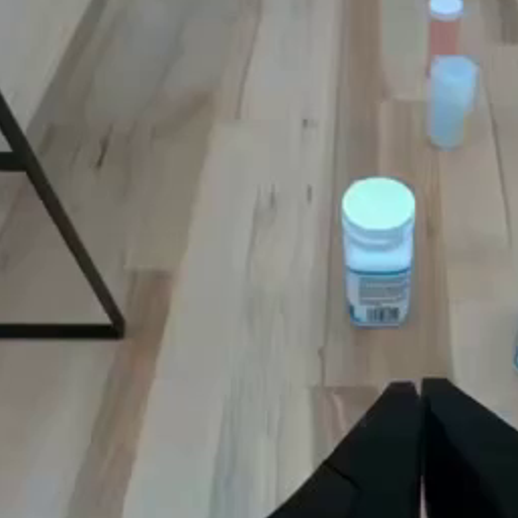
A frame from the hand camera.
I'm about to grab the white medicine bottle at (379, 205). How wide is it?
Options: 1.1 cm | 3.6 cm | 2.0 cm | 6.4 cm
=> 3.6 cm
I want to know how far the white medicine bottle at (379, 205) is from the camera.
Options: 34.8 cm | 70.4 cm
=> 34.8 cm
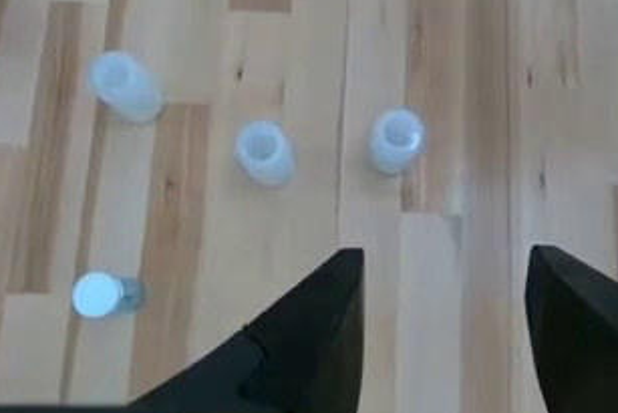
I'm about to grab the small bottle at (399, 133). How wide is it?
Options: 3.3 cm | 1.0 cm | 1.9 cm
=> 3.3 cm
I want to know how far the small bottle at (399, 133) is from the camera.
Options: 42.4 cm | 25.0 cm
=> 42.4 cm
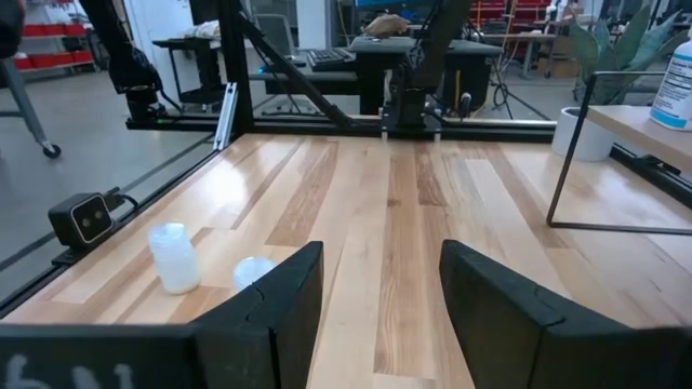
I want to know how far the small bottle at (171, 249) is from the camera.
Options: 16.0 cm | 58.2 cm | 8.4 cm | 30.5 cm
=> 30.5 cm
